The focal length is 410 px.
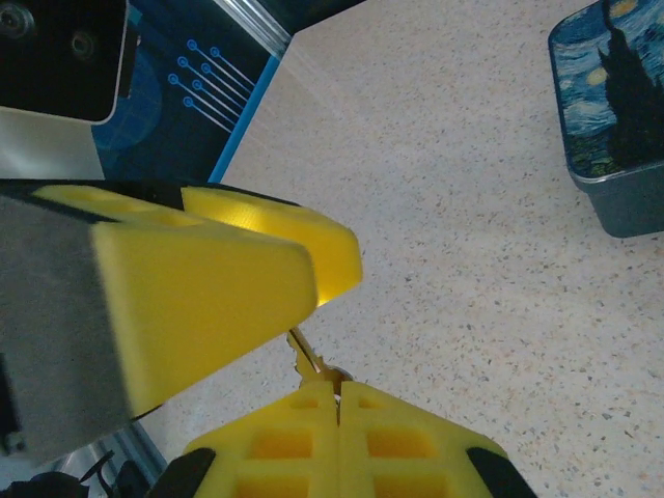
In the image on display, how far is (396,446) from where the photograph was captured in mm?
73

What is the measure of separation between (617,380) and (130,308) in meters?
0.26

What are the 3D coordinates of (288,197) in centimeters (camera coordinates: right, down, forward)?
(-5.9, -7.3, 53.7)

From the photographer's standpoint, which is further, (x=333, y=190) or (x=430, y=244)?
(x=333, y=190)

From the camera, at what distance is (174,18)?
27.79 inches

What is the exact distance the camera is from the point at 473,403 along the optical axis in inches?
10.71

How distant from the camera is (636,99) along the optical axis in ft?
0.68

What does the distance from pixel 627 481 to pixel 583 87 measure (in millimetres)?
213

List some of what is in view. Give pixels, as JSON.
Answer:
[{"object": "thin dark metal key", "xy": [309, 361]}]

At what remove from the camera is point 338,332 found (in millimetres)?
380

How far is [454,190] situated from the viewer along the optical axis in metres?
0.36

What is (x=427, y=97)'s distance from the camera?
0.43 m

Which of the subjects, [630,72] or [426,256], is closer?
[630,72]

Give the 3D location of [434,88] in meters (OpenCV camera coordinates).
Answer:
(0.108, -0.176, 0.433)

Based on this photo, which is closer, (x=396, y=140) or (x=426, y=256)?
(x=426, y=256)

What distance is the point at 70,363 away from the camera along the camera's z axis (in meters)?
0.07

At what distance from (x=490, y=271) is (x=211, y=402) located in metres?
0.34

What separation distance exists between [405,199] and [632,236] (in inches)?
7.49
